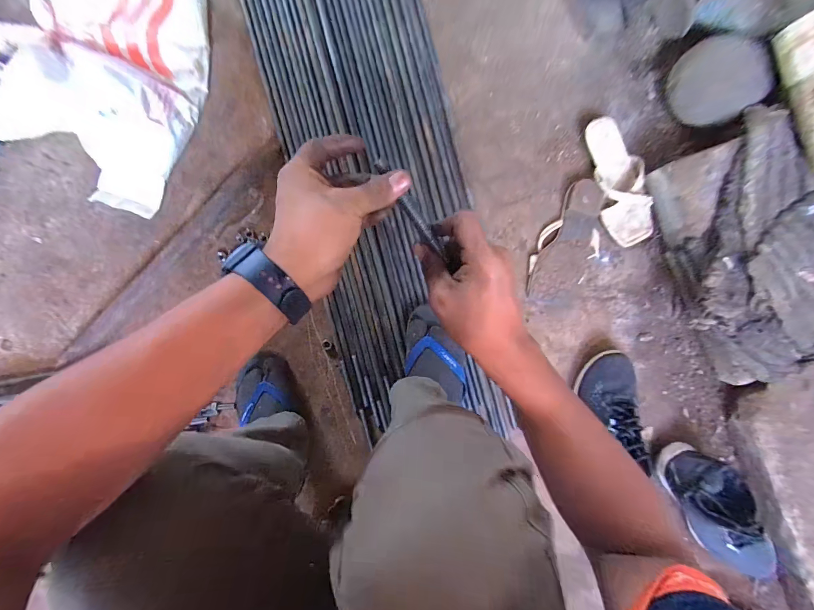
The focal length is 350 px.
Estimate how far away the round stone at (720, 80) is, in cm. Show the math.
Edges: (666, 81), (775, 80)
True span ≈ 20.6 cm
Span in the image = √((775 - 666)² + (81 - 80)²) = 109 px
Distance from the camera = focal length × true span / span in the image = 350 × 20.6 / 109 = 66.1 cm
